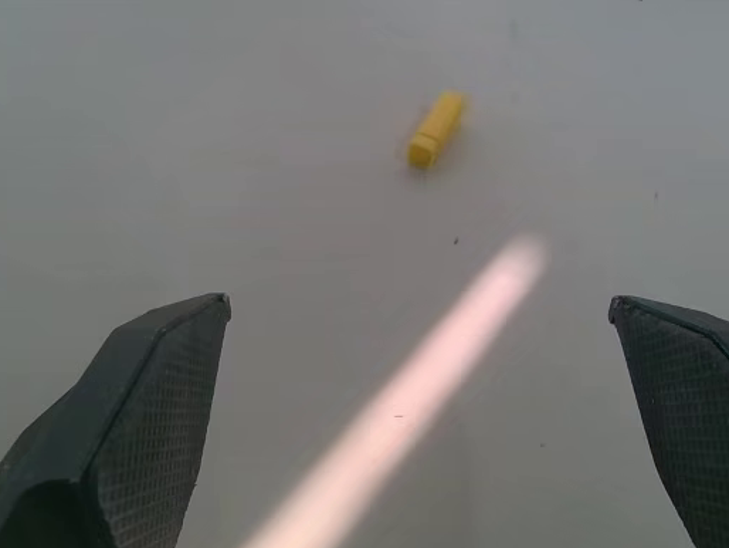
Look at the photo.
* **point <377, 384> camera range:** 158 millimetres
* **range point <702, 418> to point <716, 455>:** 5 millimetres
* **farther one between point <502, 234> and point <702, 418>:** Point <502, 234>
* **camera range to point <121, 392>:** 64 millimetres
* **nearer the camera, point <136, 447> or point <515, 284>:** Point <136, 447>
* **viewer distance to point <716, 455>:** 71 millimetres
